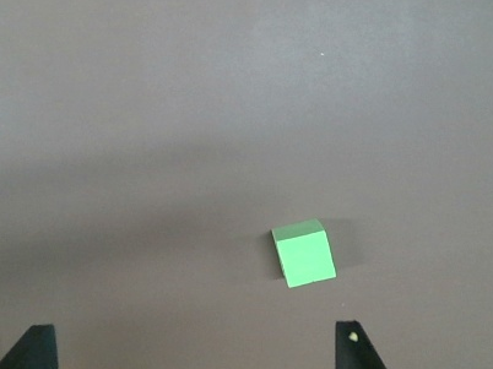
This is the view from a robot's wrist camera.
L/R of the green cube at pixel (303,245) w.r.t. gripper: Right
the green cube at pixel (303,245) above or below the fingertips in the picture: Above
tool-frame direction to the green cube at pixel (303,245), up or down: Down
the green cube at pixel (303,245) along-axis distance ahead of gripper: 389 millimetres
